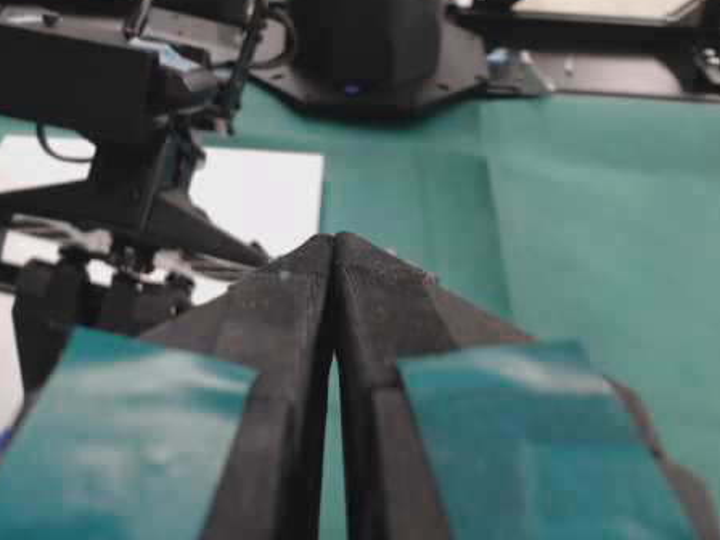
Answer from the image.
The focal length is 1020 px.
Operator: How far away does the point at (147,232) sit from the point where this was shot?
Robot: 14.3 inches.
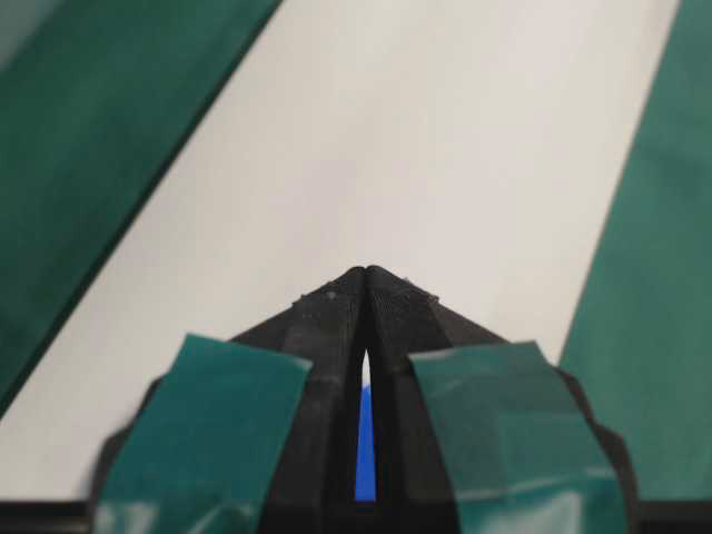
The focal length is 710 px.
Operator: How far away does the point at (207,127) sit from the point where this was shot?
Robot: 13.9 inches.
